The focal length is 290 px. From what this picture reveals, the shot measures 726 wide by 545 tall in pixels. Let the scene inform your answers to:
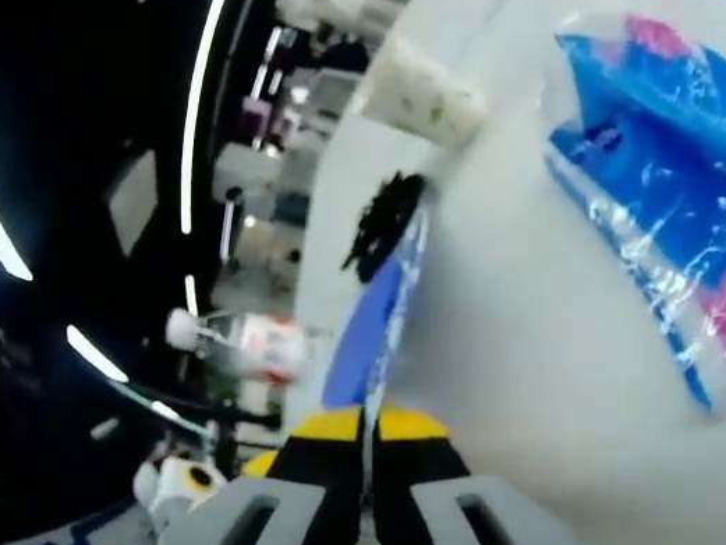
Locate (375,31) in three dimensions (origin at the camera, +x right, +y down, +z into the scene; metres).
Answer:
(0.097, -1.956, 1.810)

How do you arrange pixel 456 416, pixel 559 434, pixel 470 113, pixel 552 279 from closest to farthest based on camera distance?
pixel 559 434 → pixel 552 279 → pixel 456 416 → pixel 470 113

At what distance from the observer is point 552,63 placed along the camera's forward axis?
11.9 cm

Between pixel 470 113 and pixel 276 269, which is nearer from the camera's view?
pixel 470 113

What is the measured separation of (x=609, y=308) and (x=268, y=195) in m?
3.607

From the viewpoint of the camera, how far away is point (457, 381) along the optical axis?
14.9 cm

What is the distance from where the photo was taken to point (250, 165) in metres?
4.766

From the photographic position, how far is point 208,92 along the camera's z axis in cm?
377.6

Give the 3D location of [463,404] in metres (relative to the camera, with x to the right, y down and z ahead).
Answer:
(0.053, 0.070, 0.139)

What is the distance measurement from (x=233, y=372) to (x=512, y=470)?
0.683 feet

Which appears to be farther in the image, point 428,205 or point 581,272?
point 428,205

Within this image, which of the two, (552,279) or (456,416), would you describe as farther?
(456,416)

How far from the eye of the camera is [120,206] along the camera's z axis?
2215mm

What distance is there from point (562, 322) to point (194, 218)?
227.35 inches

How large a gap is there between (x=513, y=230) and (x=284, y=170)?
2.890 metres

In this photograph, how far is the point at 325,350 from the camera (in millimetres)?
240

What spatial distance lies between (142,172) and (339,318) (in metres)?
3.394

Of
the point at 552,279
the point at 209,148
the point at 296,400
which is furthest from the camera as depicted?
the point at 209,148

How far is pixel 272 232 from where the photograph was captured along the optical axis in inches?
190.84

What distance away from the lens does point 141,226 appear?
111.48 inches

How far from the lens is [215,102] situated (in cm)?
401.2

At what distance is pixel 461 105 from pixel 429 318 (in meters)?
0.148

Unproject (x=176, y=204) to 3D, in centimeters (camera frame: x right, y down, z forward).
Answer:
(-313.2, -115.7, 416.8)
